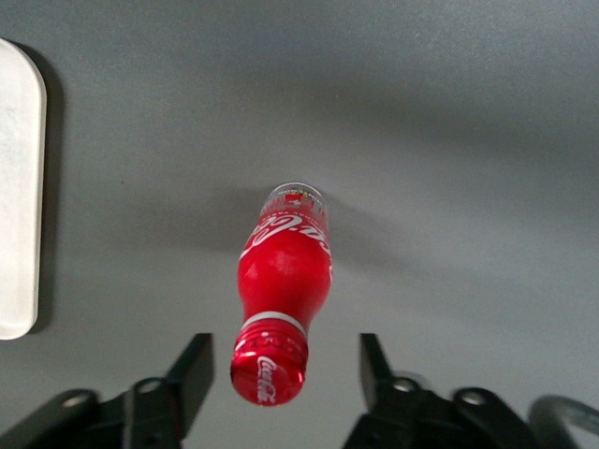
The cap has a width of 26 mm.
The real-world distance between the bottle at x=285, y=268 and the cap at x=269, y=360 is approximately 48 mm.
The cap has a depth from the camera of 122 mm.
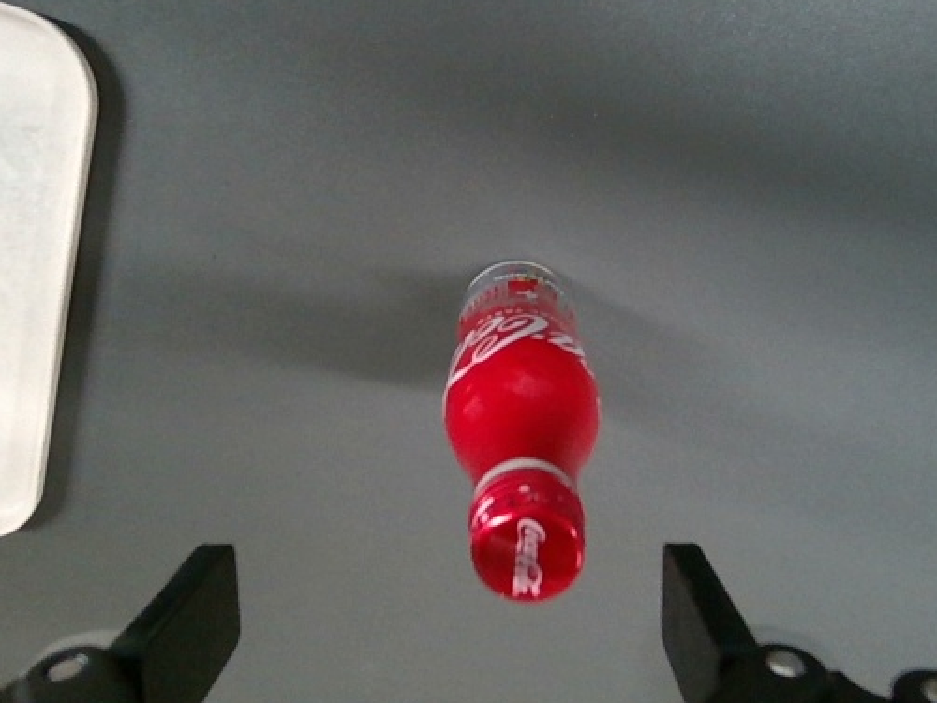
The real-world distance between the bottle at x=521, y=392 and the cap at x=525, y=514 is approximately 51 mm.
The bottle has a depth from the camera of 210 mm.
